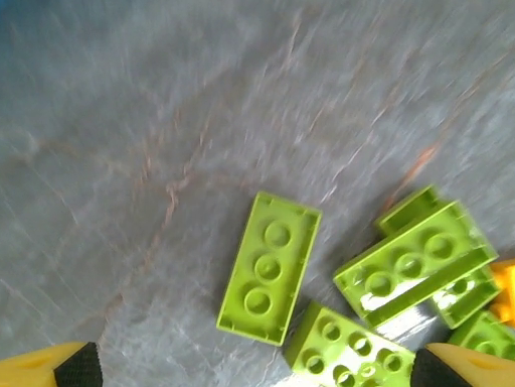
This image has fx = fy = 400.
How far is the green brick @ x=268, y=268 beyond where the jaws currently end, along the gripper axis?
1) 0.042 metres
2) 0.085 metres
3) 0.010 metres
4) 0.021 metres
2

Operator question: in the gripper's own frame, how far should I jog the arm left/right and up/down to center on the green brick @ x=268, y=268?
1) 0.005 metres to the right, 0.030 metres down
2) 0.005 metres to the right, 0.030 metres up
1

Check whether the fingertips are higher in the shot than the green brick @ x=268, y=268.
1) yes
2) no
2

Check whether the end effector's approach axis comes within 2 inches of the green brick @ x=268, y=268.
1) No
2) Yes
2

